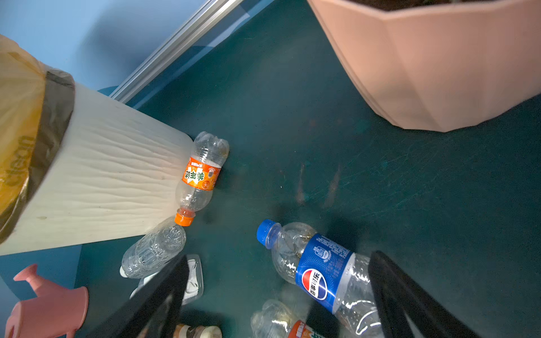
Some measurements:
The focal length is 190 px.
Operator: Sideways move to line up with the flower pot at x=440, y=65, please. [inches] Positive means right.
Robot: +3.2
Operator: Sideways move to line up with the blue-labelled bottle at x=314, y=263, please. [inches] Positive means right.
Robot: +1.7
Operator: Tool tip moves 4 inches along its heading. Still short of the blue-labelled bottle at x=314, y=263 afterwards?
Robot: No.
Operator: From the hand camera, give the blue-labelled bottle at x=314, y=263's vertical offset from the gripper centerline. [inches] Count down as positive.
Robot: +3.4
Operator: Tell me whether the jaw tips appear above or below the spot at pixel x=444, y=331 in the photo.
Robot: Above.
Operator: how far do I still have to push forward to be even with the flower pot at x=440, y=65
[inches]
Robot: 1.4
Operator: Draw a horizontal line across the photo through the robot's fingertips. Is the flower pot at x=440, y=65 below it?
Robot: No.
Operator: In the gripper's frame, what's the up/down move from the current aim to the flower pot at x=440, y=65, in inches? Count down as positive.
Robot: -3.2
